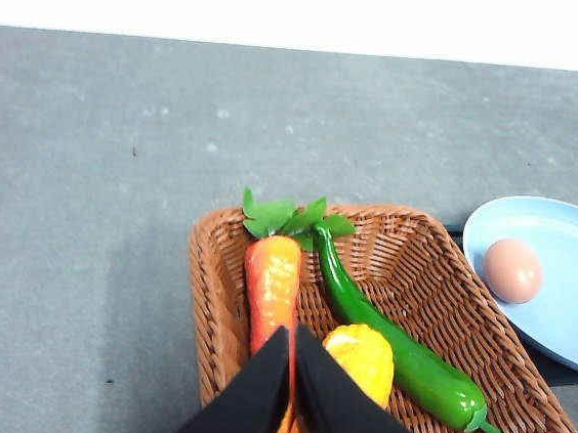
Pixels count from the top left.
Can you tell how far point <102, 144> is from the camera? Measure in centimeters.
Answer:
48.1 cm
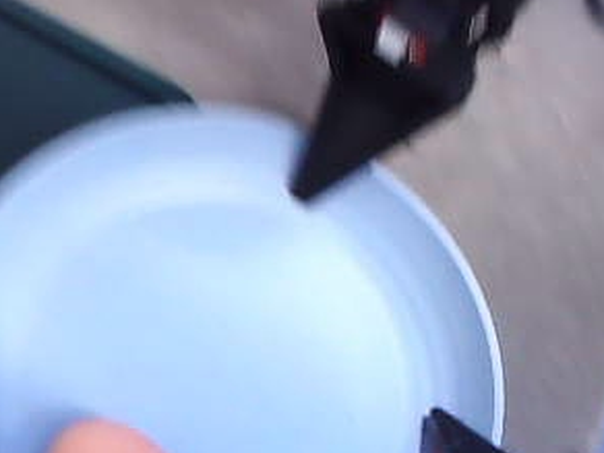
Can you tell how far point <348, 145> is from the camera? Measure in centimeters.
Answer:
35.3 cm
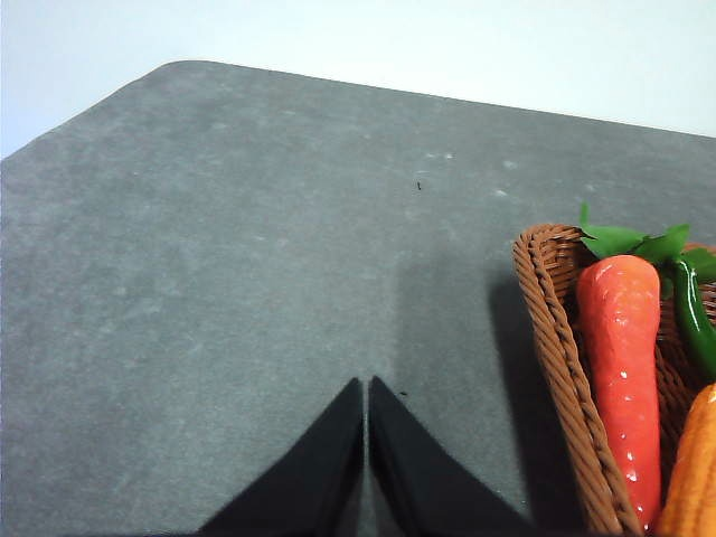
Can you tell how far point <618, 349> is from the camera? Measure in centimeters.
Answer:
24.6 cm
